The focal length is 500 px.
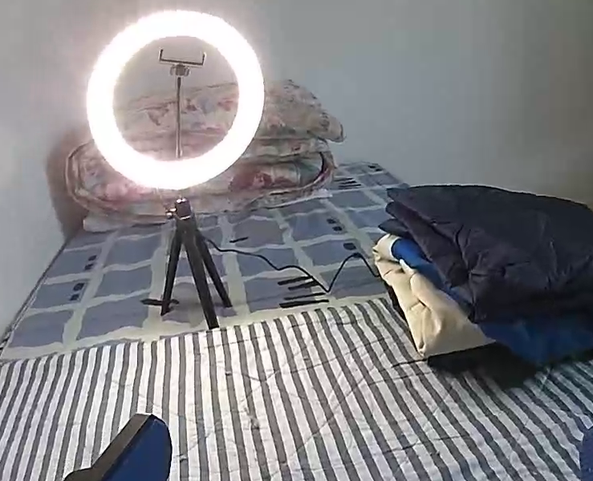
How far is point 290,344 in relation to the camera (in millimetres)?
637

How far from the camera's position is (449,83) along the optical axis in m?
1.642

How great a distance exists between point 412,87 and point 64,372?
1.435m

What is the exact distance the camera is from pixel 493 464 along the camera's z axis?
0.396 metres

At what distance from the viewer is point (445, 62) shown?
1619 mm

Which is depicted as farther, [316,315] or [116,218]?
[116,218]

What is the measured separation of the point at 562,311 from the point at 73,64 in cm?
138.3

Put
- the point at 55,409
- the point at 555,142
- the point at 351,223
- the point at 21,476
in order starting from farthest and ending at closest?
the point at 555,142 → the point at 351,223 → the point at 55,409 → the point at 21,476

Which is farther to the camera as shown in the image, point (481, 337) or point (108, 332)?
point (108, 332)

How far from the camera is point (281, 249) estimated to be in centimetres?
98.3

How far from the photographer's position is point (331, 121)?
3.915 ft

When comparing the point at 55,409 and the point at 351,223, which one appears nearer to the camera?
the point at 55,409

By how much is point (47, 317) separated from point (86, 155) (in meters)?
0.451

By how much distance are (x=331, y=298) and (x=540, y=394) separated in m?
0.369

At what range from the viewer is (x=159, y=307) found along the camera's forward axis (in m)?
0.778

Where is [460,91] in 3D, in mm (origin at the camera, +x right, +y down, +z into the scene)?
(575, -546, 1661)

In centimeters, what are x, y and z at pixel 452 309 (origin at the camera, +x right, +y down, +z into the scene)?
(17.3, 7.5, 52.7)

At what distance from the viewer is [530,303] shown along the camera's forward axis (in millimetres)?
479

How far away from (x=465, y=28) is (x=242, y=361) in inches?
58.53

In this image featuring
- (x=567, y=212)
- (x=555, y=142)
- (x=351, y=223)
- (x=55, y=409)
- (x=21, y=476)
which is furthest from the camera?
(x=555, y=142)

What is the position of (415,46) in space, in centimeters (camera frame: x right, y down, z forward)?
(38.8, -67.7, 158.3)

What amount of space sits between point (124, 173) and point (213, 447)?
0.376 m

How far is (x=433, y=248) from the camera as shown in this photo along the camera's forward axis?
56.7 cm
